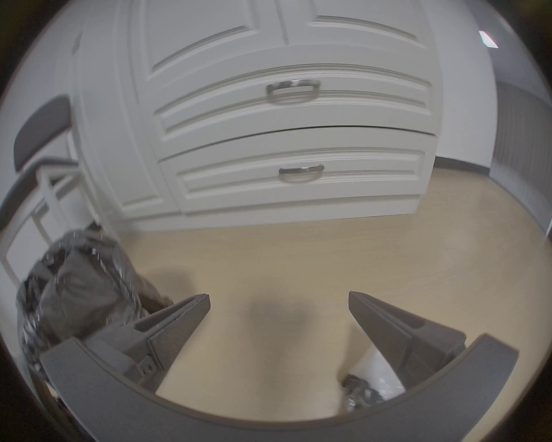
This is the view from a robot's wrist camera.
I wonder if the surface at (403, 270) is further away from the camera than the surface at (283, 339). Answer: Yes.
Looking at this photo, is the surface at (362, 208) or the surface at (376, 120) farther from where the picture was taken? Reply in plain English. Answer: The surface at (362, 208).
From the camera's point of view, is the surface at (297, 334) more than 47 centimetres away? Answer: No.
At what distance from the camera does the surface at (206, 239) appear? Reply in plain English. Answer: The surface at (206, 239) sits about 45.3 centimetres away.
What's the camera depth reading for the surface at (401, 180)? Reply in plain English. Answer: Maybe 33.4 centimetres.
Length of the straight line joining the surface at (297, 334) and the surface at (376, 120)? Reply in plain English. Answer: Around 46.0 centimetres, point to point.
